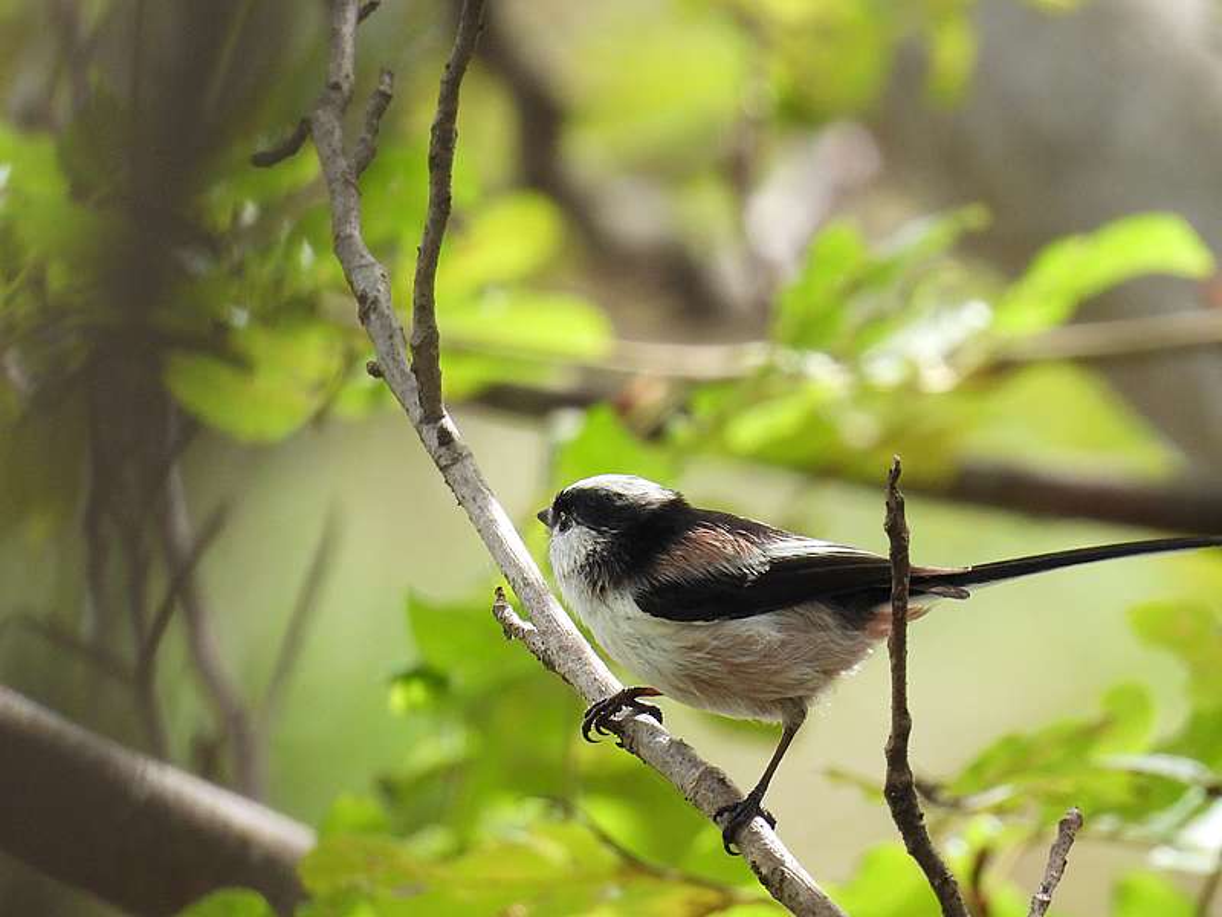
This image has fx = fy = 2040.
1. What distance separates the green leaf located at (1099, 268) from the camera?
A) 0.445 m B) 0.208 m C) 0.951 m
A)
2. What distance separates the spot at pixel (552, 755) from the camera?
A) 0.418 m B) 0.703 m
A)
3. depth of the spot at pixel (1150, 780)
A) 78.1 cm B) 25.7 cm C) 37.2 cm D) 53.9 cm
C)
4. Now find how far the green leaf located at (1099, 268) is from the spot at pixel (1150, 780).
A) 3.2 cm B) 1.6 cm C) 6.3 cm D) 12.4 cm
D)
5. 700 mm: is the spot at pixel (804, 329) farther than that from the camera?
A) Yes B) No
B)
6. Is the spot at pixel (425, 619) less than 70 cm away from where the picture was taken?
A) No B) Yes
B)
